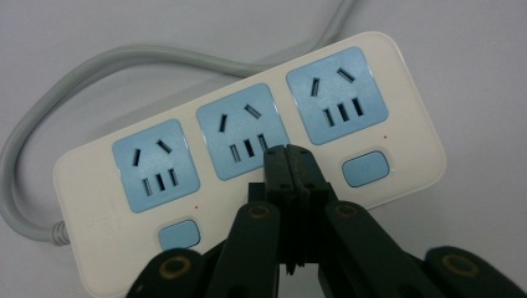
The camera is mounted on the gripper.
### How long is it, the blue button seen at x=364, y=169? (in centimetres) Just the number.
2

### The blue button seen at x=364, y=169 is how far from the power strip seen at x=151, y=183? (in centimetres) Just the number.
9

### How wide does the blue button seen at x=364, y=169 measure? (in centimetres) Just the number.
1

### Estimate how far from the lens the power strip is. (in centimetres) Just the number.
12

